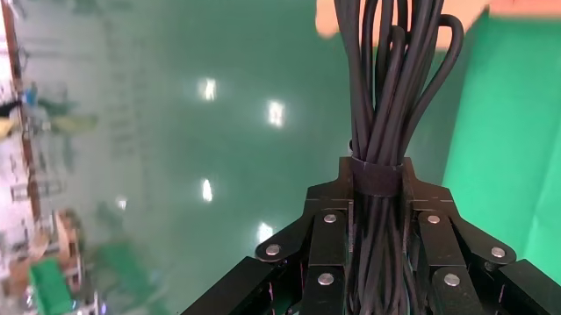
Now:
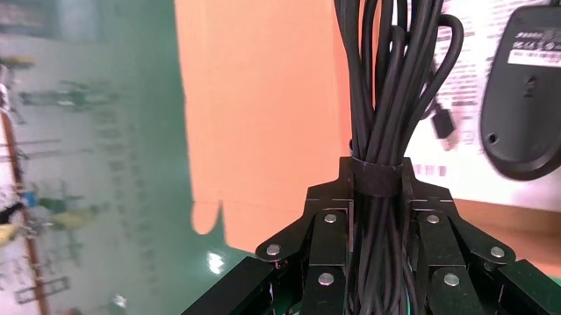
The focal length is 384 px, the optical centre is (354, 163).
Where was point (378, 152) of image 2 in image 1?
moved
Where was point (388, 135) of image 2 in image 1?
moved
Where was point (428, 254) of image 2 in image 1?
on the gripper
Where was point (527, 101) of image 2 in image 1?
out of view
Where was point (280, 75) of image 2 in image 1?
out of view
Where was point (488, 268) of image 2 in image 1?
on the gripper
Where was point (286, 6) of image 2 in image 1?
out of view
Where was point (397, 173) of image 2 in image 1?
on the gripper
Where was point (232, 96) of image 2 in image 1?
out of view
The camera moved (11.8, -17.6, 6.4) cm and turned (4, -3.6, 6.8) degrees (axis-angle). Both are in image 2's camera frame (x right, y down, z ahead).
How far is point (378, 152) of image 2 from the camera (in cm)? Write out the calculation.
In image 1: it moved, so can't triangulate
Depth ≈ 14.5 cm
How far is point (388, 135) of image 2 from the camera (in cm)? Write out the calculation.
In image 1: it moved, so can't triangulate
Depth ≈ 14.2 cm
